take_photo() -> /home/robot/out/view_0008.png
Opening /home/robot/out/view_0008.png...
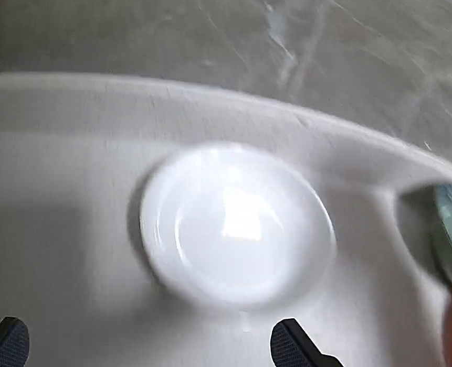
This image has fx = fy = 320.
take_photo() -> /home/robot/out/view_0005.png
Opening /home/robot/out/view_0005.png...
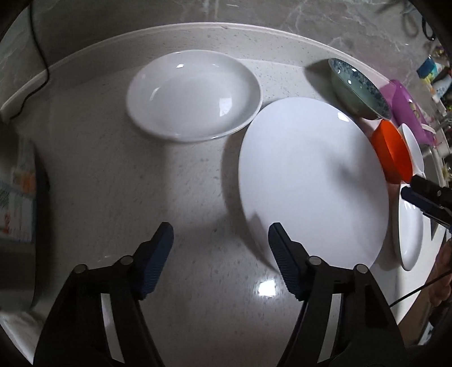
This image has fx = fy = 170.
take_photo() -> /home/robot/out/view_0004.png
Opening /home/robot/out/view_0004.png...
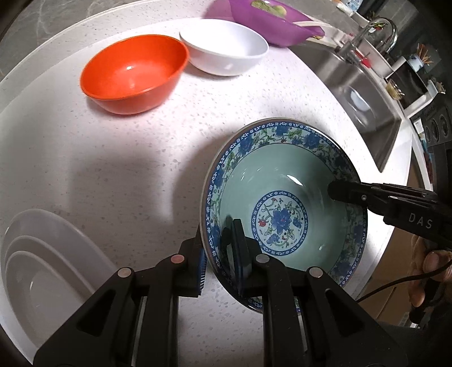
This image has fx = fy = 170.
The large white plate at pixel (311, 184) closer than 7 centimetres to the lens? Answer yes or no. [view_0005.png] No.
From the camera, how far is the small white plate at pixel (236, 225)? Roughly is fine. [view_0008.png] 25 centimetres.
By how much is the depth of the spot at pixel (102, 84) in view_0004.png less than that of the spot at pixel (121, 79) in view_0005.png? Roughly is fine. 2 centimetres.
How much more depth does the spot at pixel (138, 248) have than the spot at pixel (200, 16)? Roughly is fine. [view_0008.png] 4 centimetres.
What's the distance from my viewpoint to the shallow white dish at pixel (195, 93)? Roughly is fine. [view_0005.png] 16 centimetres.
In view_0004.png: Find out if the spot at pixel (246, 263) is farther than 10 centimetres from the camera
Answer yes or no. No.
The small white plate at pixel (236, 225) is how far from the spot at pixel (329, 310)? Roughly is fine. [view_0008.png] 10 centimetres.
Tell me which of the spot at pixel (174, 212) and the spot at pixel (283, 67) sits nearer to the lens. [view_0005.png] The spot at pixel (174, 212).
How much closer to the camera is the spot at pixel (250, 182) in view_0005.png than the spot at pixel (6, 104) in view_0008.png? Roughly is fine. 6 centimetres.
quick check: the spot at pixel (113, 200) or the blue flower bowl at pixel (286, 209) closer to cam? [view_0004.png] The spot at pixel (113, 200).
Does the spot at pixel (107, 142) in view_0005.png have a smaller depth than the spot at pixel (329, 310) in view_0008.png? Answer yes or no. Yes.
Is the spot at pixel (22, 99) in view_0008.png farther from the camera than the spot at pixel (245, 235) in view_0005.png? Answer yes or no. Yes.
